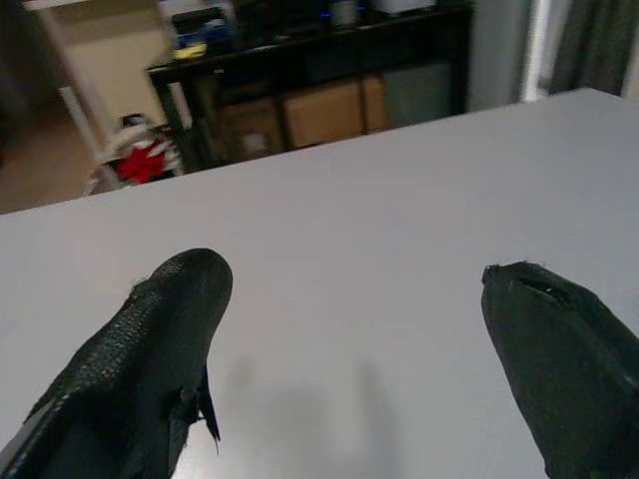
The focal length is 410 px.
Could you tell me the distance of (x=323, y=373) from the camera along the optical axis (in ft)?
0.860

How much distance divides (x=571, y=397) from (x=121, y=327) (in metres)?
0.077

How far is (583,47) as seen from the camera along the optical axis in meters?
0.952

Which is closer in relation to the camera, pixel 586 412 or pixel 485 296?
pixel 586 412

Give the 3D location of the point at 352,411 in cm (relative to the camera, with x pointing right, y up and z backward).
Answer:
(1.8, -10.2, -23.9)

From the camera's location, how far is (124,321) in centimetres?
6.7

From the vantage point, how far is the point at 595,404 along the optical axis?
65mm

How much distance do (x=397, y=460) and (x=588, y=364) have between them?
18.1cm

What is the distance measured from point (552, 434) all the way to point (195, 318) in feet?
0.231

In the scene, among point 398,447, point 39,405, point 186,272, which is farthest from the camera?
point 398,447

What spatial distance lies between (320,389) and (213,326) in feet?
0.590

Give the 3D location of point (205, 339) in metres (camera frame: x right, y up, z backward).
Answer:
(-0.025, -0.021, -0.085)

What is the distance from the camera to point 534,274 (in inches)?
3.29

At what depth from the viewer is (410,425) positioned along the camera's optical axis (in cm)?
23.2

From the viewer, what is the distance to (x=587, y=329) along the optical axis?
0.225 ft

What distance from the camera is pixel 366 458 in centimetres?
21.8

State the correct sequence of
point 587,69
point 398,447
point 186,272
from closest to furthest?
1. point 186,272
2. point 398,447
3. point 587,69

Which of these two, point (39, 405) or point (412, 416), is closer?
point (39, 405)

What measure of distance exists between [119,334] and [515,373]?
3.10 inches

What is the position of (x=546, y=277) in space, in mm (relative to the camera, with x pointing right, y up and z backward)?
(45, -8, -81)

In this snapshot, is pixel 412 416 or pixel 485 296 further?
pixel 412 416

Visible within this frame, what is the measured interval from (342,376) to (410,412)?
46mm

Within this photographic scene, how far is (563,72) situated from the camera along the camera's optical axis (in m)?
1.045
